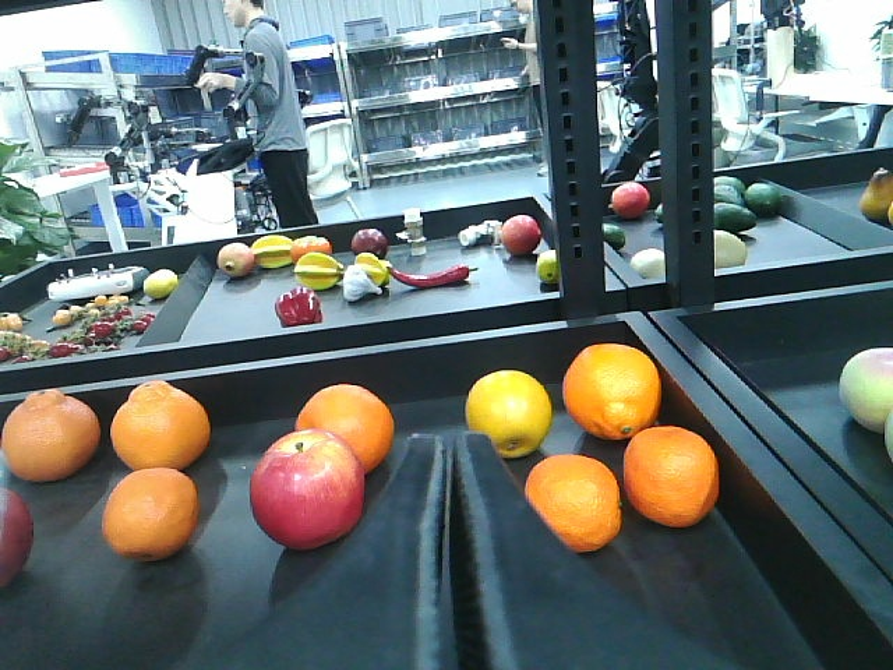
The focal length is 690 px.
With x growing to the right, is centre_x minus the apple's x greater than zero?
[1] no
[2] yes
2
In 'from the camera, the orange located at <572, 489> is on the ___ of the apple', which option is correct, right or left?
[1] right
[2] left
1
